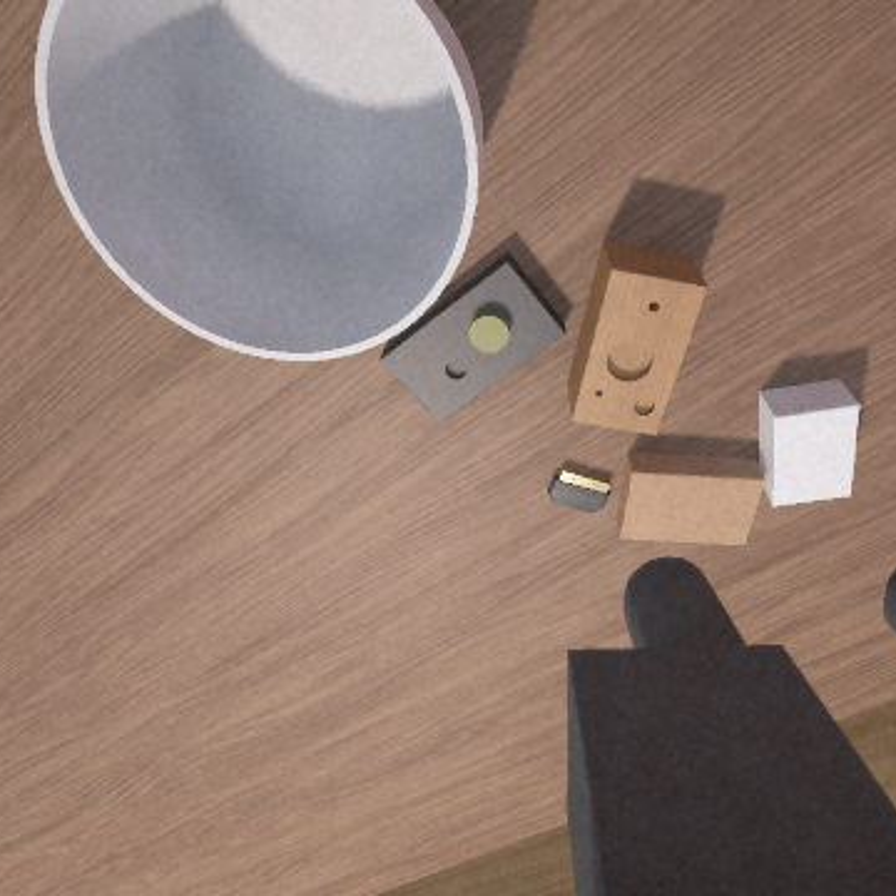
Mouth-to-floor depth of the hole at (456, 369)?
0.004 m
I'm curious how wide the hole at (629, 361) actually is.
0.023 m
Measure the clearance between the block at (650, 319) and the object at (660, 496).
0.039 m
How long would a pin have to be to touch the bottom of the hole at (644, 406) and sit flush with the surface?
0.004 m
